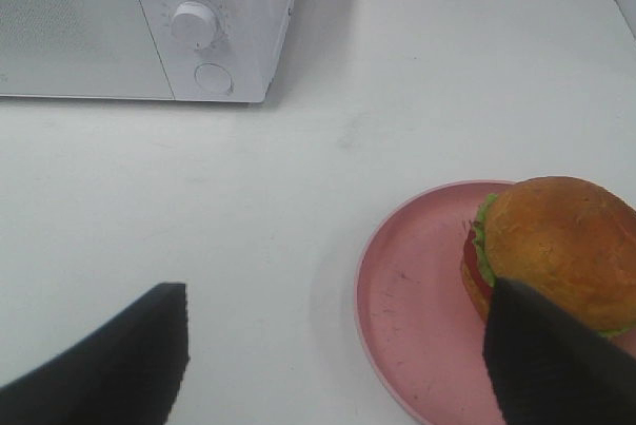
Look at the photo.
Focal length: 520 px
L/R of the pink plate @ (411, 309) w.r.t. gripper: right
the burger offset from gripper (L/R): right 13.5 centimetres
remaining fingertip advance to the burger: 16.9 centimetres
forward TCP travel left to the pink plate: 22.8 centimetres
